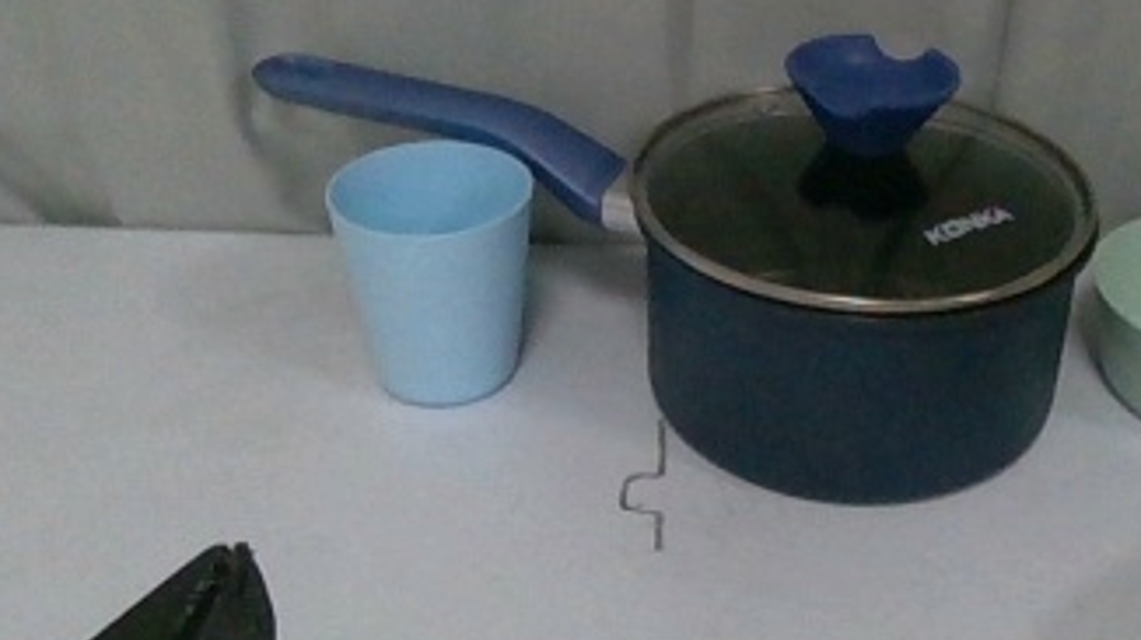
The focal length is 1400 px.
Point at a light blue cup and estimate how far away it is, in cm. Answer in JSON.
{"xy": [439, 201], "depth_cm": 56.1}
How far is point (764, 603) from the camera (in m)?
0.462
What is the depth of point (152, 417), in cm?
54.4
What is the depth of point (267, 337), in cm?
59.1
